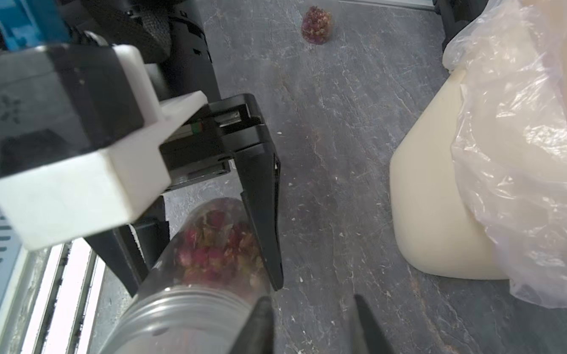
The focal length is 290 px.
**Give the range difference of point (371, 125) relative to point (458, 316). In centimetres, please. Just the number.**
9.9

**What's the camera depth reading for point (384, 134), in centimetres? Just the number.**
45.3

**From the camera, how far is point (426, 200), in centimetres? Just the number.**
28.8

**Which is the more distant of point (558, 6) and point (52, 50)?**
point (558, 6)

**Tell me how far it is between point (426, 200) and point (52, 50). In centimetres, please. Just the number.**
30.4

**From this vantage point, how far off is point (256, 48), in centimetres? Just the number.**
49.2

